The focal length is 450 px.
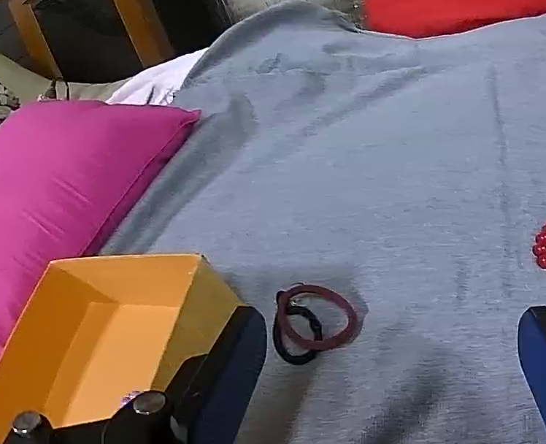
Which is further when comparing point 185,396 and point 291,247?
point 291,247

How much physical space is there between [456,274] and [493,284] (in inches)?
1.04

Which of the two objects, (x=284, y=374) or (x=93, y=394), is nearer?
(x=284, y=374)

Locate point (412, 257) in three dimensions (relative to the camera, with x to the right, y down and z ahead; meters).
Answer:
(0.095, 0.025, 0.298)

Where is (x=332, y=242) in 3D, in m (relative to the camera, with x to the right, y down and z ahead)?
(0.046, 0.016, 0.349)

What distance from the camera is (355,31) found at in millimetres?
696

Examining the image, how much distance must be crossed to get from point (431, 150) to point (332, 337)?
0.669 ft

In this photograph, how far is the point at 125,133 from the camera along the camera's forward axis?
1.673ft

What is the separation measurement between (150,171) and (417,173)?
30.7cm

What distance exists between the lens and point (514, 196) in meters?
0.291

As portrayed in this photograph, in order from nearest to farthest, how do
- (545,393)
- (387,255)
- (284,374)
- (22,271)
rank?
1. (545,393)
2. (284,374)
3. (387,255)
4. (22,271)

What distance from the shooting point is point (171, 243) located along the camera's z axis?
0.454 metres

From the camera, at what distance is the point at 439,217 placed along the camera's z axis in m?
0.313

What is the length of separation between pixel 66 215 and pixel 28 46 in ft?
2.806

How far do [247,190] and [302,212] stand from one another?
0.089 meters

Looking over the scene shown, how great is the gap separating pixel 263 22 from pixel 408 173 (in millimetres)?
436

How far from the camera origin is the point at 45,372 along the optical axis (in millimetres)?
357

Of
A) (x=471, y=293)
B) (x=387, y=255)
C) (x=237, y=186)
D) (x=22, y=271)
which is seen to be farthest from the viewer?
(x=237, y=186)

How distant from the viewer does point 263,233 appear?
0.399 metres

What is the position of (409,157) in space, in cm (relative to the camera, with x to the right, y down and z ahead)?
(12.2, -5.9, 39.0)

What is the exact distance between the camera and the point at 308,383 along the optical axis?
0.864ft

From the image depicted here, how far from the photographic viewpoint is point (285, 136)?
52.4 cm

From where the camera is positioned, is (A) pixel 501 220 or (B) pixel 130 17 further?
(B) pixel 130 17
